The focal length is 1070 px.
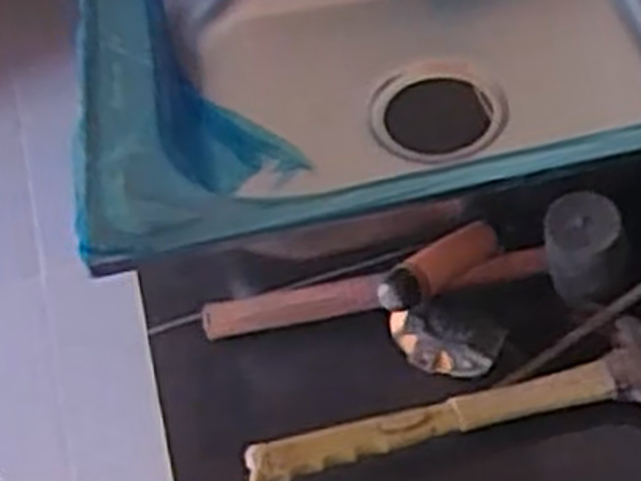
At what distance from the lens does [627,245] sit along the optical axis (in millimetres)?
703

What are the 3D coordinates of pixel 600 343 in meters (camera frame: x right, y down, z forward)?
(0.185, 0.069, 0.699)

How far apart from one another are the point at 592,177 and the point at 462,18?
1.098 feet

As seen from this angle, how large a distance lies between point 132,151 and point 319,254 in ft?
0.480

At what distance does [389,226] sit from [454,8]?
32.9 cm

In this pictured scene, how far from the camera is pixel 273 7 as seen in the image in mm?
965

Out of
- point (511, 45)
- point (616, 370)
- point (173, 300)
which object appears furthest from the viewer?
point (511, 45)

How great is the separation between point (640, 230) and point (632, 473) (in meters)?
0.158

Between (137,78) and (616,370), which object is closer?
(616,370)

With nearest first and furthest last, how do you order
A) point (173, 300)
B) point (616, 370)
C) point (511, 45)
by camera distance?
point (616, 370), point (173, 300), point (511, 45)

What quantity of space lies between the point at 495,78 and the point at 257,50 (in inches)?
8.33

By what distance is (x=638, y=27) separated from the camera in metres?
0.869

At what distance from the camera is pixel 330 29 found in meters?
0.971

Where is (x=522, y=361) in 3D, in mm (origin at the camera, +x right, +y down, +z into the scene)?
(134, 80, 706)

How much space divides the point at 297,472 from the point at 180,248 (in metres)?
0.154

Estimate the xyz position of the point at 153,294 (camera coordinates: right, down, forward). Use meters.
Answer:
(-0.119, 0.038, 0.801)

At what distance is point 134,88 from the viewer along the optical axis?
2.701ft

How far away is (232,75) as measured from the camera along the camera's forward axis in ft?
2.983

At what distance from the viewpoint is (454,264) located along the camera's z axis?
0.716 metres

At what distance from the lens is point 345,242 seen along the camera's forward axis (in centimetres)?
74.9

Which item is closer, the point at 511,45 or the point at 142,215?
the point at 142,215

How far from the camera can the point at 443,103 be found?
91.8 cm
